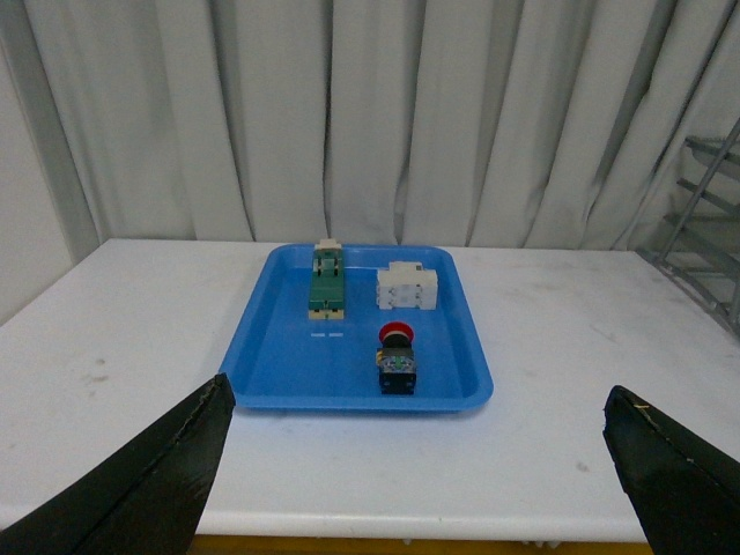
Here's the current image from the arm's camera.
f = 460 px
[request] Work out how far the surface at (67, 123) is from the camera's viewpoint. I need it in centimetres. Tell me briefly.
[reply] The surface at (67, 123) has a depth from the camera of 64.3 centimetres.
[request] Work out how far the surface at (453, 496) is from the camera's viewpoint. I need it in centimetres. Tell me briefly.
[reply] The surface at (453, 496) has a depth from the camera of 37.1 centimetres.
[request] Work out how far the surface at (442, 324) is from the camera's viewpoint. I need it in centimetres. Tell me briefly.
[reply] The surface at (442, 324) has a depth from the camera of 57.1 centimetres.
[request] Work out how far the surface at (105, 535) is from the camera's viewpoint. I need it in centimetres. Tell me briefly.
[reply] The surface at (105, 535) has a depth from the camera of 6.1 centimetres.
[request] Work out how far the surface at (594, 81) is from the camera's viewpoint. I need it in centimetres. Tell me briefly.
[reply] The surface at (594, 81) has a depth from the camera of 59.6 centimetres.
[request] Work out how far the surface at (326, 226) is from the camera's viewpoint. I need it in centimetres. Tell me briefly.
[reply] The surface at (326, 226) has a depth from the camera of 74.0 centimetres.
